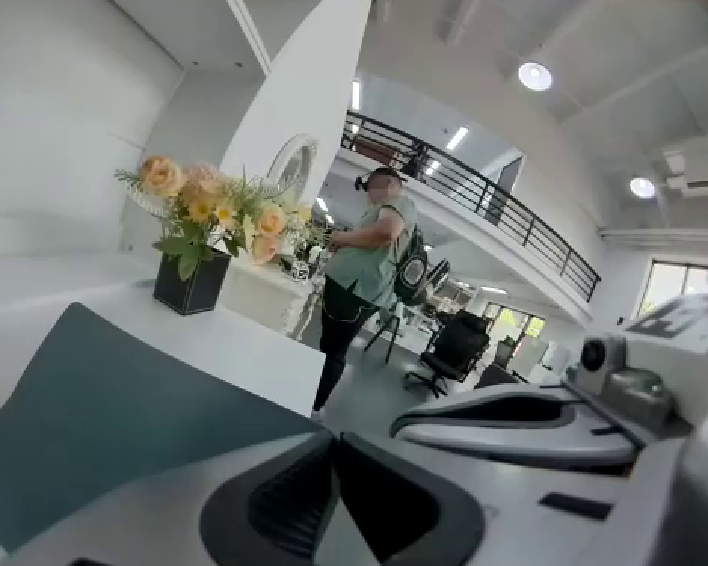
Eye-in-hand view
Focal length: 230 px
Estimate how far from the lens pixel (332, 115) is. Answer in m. 1.57 metres
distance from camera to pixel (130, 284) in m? 0.31 metres
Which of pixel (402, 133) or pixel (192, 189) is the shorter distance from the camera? Pixel (192, 189)
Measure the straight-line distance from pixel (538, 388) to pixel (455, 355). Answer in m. 3.14 metres
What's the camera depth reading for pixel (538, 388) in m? 0.11 metres
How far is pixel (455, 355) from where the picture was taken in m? 2.85 metres
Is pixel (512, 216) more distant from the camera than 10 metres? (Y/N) N
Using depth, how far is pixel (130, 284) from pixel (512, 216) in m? 5.73 metres
